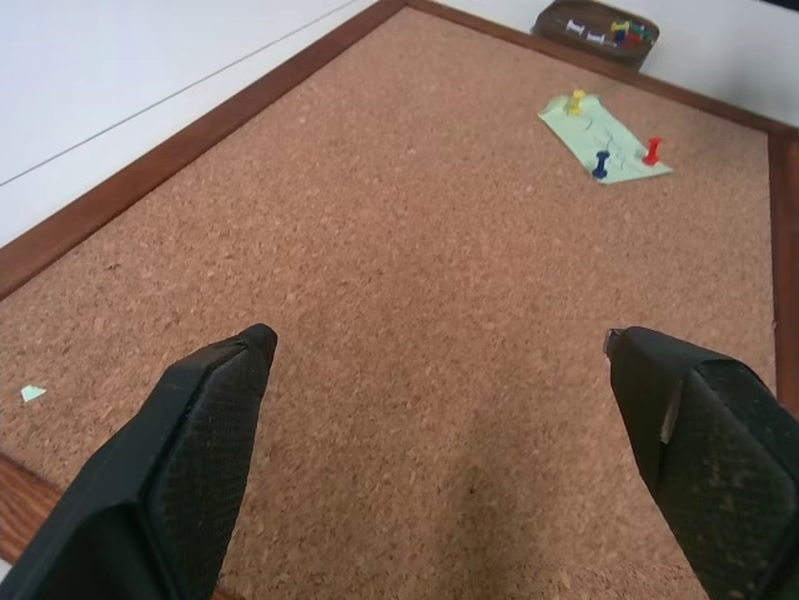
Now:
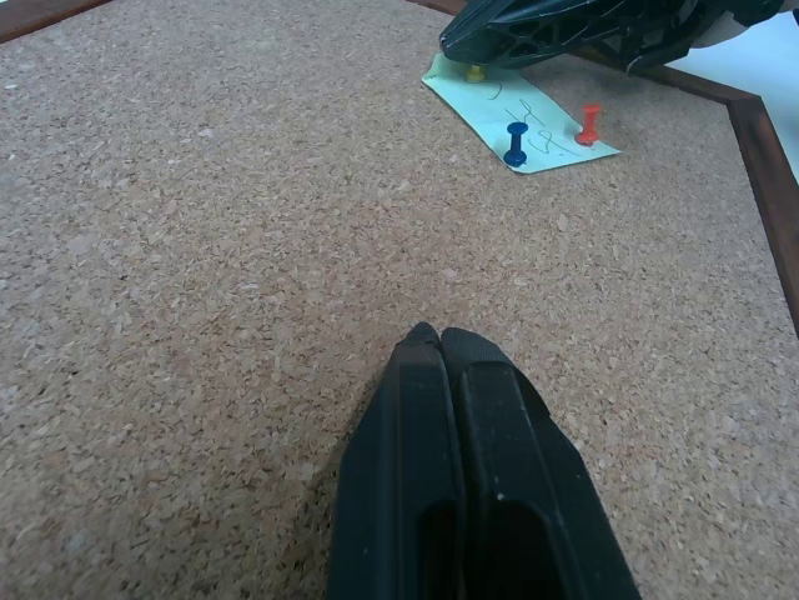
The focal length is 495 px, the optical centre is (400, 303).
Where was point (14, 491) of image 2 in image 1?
[370, 318]
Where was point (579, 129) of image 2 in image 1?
[646, 153]
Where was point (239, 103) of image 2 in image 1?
[426, 131]
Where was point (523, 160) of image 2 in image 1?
[605, 175]
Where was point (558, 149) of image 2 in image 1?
[629, 167]
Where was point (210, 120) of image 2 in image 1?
[412, 143]
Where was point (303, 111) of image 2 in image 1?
[465, 138]
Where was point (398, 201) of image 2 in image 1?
[527, 198]
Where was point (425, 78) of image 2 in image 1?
[539, 113]
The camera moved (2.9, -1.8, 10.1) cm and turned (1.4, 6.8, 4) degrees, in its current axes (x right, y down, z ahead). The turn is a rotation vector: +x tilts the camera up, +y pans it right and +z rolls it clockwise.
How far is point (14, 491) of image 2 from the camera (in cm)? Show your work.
Same point in image 1: (370, 318)
Lens distortion: small
Without the rotation = (370, 318) rotated by (-1.4, -6.8, -4) degrees = (312, 335)
Disparity in x = 312 - 14 = 298 px
Pixels from centre = 312 - 400 = -88 px
Depth = (focal length * move right - pixels from centre * move ahead) / disparity = (495 * 2.9 - (-88) * 10.1) / 298 = (1435.5 - (-888.8)) / 298 = 2324.3 / 298 = 7.8 cm
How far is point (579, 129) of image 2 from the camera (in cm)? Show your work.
Same point in image 1: (646, 153)
Lens distortion: small
Without the rotation = (646, 153) rotated by (-1.4, -6.8, -4) degrees = (565, 159)
Disparity in y = 159 - 129 = 30 px
Pixels from centre = 159 - 303 = -144 px
Depth = (focal length * move down - pixels from centre * move ahead) / disparity = (495 * (-1.8) - (-144) * 10.1) / 30 = (-891 - (-1454.4)) / 30 = 563.4 / 30 = 18.8 cm
